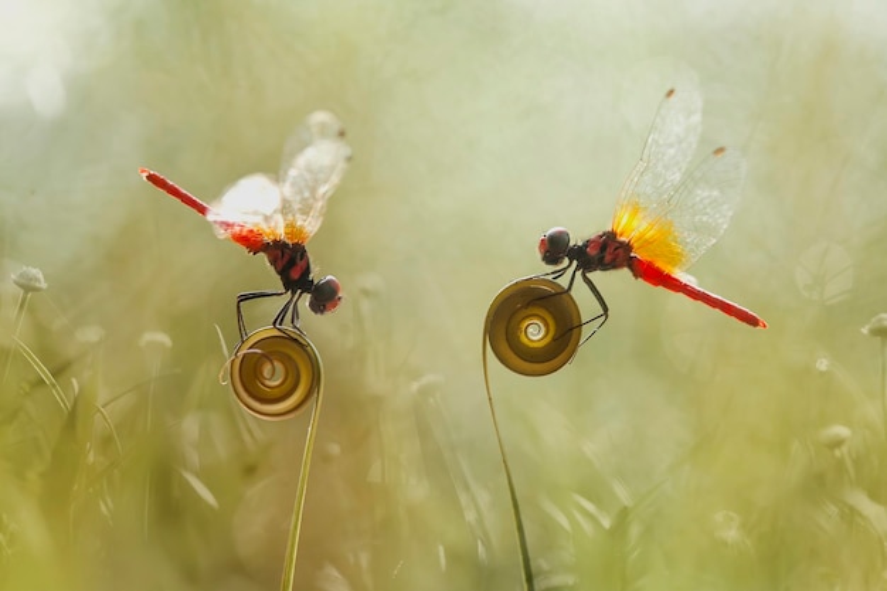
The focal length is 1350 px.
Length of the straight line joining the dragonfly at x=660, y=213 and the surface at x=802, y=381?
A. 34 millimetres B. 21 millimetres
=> A. 34 millimetres
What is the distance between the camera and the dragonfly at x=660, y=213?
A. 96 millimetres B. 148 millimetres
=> A. 96 millimetres
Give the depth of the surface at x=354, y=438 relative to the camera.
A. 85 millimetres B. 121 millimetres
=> B. 121 millimetres
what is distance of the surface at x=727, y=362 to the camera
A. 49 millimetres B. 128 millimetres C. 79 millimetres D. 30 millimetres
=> B. 128 millimetres
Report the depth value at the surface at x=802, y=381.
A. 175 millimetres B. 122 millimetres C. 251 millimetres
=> B. 122 millimetres
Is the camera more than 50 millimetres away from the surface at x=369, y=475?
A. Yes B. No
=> A. Yes
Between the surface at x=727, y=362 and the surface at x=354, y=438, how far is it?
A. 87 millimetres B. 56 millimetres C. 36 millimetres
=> C. 36 millimetres
